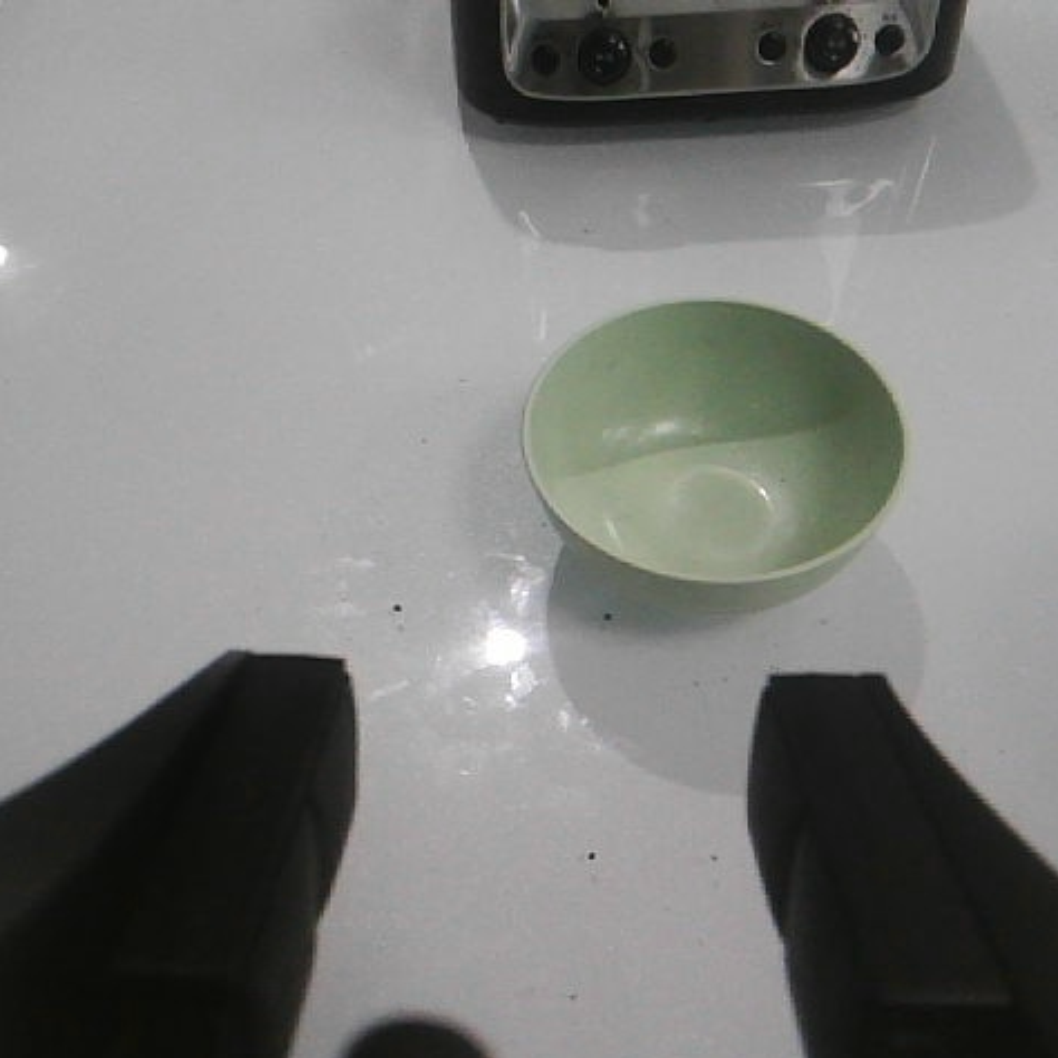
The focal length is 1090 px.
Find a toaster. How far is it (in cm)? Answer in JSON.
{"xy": [539, 61], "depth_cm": 56.4}
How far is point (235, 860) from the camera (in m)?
0.086
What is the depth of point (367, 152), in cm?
59.8
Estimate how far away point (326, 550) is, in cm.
42.7
